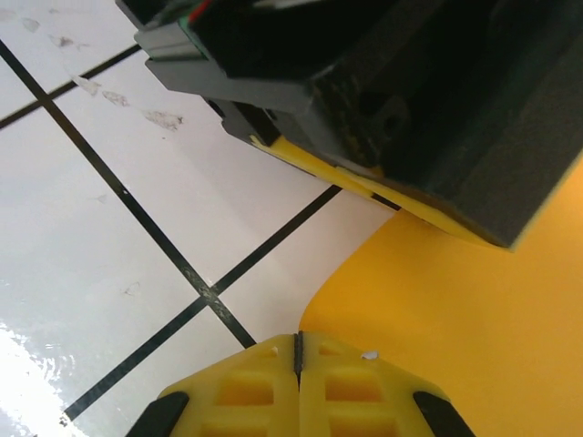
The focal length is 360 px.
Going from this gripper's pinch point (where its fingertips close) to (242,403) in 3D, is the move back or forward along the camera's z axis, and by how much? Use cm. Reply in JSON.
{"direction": "back", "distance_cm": 2.1}

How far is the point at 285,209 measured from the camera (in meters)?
0.14

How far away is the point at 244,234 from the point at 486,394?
97mm

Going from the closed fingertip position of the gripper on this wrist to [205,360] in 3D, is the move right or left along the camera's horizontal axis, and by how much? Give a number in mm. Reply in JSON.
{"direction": "left", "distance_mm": 30}

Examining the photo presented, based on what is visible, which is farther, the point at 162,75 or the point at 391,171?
the point at 162,75

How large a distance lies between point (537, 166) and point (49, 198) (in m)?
0.14

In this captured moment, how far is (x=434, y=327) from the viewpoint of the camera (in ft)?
0.39

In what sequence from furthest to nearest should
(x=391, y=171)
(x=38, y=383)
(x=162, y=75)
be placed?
(x=38, y=383) → (x=162, y=75) → (x=391, y=171)

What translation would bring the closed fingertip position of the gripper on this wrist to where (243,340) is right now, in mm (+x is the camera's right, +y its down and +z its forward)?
(-18, 5, 27)

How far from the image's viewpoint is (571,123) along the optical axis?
0.215 feet

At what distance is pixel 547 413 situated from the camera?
0.12 m

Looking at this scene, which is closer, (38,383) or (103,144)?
(38,383)

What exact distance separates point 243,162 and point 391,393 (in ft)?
0.33

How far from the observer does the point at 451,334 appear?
4.67 inches

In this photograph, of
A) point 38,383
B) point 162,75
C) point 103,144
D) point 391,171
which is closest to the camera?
point 391,171

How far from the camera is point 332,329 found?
0.12 metres

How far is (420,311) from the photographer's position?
0.12 metres

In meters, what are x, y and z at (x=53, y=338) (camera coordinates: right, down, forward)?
(-0.076, 0.037, 0.114)

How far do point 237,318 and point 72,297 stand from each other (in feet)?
0.18

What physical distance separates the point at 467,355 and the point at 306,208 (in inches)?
2.92

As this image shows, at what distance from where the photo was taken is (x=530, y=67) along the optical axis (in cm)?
5.3

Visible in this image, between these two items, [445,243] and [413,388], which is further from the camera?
[445,243]

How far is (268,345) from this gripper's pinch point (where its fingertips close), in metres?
0.01

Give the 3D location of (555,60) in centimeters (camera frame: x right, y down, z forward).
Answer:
(4.0, -2.5, 5.4)

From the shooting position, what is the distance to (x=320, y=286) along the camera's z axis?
0.13m

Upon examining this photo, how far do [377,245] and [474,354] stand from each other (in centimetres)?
4.8

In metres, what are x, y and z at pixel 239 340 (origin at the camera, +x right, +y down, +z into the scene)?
(-0.017, 0.039, 0.120)
